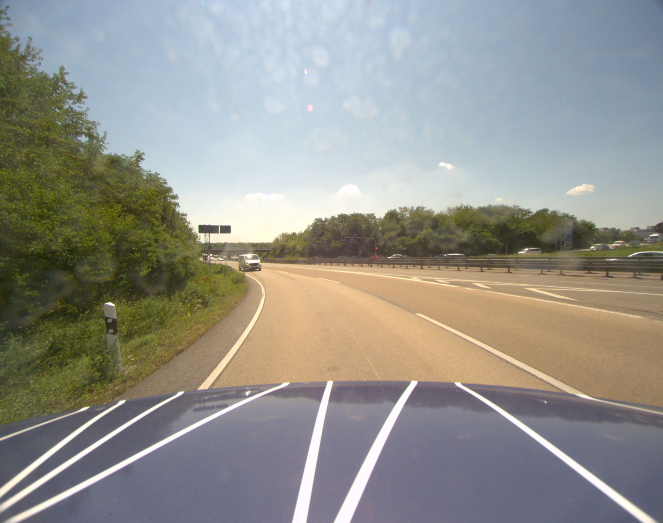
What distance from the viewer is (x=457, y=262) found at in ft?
79.3

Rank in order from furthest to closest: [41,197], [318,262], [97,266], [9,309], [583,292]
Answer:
[318,262]
[583,292]
[97,266]
[41,197]
[9,309]

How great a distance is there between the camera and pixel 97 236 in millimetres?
7557

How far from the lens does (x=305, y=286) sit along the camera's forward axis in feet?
45.6

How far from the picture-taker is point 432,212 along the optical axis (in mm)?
76431

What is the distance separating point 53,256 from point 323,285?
10004mm

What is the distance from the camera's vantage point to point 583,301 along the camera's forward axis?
7.18 m

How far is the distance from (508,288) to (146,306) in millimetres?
13296

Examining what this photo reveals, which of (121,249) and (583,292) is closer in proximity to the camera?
(121,249)

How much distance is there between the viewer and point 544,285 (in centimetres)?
1115

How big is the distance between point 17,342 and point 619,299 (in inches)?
585

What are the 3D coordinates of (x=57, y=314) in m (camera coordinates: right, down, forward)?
(-6.05, 1.17, 5.51)

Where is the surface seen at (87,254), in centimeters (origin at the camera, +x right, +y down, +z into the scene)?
(-608, -19, 620)

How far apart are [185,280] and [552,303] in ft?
50.5

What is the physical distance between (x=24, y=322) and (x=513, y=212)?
319 feet

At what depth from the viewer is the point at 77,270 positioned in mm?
6320

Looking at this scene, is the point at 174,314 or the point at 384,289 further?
the point at 384,289

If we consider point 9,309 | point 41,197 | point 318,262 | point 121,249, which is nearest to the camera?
point 9,309

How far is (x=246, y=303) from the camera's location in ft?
31.8

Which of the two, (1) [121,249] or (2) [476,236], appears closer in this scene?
(1) [121,249]

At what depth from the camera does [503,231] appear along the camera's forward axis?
229 ft

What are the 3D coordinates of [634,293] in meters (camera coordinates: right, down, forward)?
(10.75, 1.13, 8.85)

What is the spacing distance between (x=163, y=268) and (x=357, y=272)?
46.2ft
